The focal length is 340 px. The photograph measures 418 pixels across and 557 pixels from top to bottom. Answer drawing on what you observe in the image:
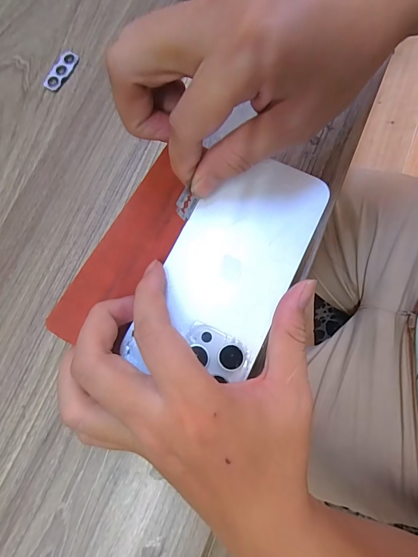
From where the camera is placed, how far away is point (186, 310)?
0.209m

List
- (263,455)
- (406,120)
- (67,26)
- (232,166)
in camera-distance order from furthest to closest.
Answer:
(406,120) > (67,26) > (232,166) > (263,455)

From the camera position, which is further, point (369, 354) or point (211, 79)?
point (369, 354)

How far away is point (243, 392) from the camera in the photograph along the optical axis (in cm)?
18.2

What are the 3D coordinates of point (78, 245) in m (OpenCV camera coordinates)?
(-0.104, -0.026, 0.273)

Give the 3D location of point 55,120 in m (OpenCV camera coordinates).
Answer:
(-0.135, -0.139, 0.301)

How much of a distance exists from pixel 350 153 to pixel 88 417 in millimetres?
271

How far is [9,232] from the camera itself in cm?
27.9

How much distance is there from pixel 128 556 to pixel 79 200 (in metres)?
0.257

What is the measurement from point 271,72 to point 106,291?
0.152 metres

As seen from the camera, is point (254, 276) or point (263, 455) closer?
point (263, 455)

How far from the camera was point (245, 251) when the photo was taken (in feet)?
0.716

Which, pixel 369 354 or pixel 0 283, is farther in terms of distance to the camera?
pixel 369 354

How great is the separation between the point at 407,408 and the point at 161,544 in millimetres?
269

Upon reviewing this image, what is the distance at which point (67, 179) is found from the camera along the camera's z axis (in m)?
0.285

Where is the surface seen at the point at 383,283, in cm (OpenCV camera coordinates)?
(20.7, 0.6, 40.7)

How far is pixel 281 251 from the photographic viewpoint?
215 mm

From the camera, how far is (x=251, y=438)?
172 mm

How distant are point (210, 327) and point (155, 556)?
6.11 inches

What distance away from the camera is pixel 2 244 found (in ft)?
0.911

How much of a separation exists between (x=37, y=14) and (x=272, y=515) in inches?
17.69

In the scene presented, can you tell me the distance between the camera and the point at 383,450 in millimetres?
349

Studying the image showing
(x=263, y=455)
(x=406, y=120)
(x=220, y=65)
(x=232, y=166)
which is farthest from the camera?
(x=406, y=120)
